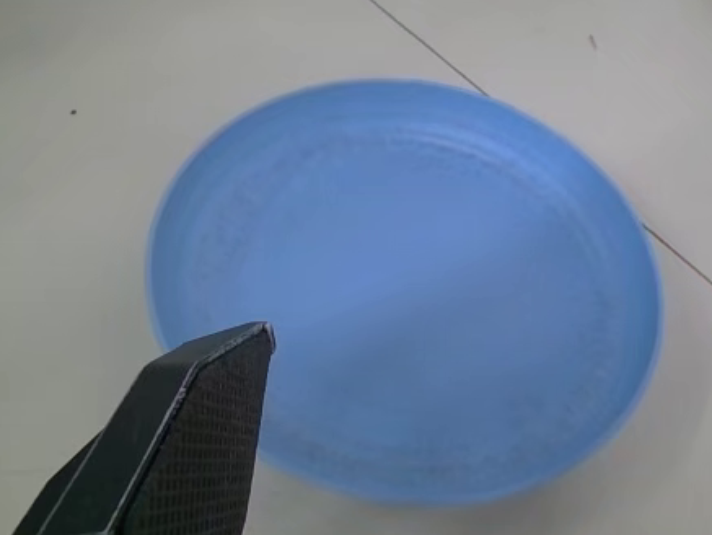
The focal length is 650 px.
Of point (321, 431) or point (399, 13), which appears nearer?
point (321, 431)

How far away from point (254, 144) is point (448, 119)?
0.10 m

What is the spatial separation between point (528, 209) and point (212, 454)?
0.796 ft

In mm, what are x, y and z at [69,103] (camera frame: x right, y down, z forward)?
(-132, -76, 313)

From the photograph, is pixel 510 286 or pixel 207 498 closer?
pixel 207 498

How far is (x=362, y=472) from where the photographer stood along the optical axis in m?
0.20

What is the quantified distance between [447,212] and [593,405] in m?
0.11

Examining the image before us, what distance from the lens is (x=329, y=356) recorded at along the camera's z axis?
23.8 centimetres

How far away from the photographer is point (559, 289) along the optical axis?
269 mm

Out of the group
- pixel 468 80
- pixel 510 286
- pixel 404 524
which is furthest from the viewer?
pixel 468 80

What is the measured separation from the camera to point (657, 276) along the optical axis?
0.26 m

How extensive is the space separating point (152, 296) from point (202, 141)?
11.0 cm

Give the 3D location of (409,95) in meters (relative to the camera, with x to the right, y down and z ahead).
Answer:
(0.026, -0.081, 0.307)

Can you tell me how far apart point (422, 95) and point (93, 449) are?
0.27m

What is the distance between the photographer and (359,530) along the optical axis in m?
0.20

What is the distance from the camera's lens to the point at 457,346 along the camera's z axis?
0.25m

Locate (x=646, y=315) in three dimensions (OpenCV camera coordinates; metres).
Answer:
(0.117, 0.019, 0.252)

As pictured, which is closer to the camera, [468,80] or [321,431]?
[321,431]

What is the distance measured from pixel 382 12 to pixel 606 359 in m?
0.25

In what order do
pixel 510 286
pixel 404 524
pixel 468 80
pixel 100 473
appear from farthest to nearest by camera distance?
pixel 468 80 > pixel 510 286 > pixel 404 524 > pixel 100 473

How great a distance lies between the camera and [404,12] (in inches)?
15.49

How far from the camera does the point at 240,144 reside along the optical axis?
0.27 metres

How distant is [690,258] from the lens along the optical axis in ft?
0.97
